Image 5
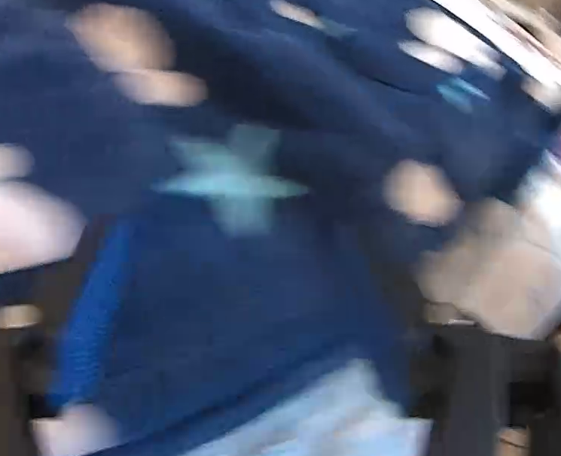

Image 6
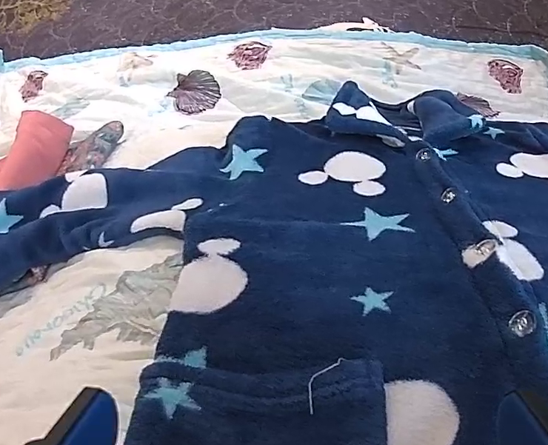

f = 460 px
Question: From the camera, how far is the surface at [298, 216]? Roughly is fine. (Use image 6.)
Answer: around 0.35 m

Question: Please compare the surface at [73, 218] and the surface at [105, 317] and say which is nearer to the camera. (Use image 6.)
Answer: the surface at [105, 317]

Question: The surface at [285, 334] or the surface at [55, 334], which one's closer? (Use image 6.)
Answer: the surface at [285, 334]

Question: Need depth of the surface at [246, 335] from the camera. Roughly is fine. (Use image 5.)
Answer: around 0.15 m

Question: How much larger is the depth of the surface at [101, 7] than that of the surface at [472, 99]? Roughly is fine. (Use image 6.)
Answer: around 0.21 m

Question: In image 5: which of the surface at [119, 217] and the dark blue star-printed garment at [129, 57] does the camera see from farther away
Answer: the dark blue star-printed garment at [129, 57]

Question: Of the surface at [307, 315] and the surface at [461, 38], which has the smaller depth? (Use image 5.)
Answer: the surface at [307, 315]

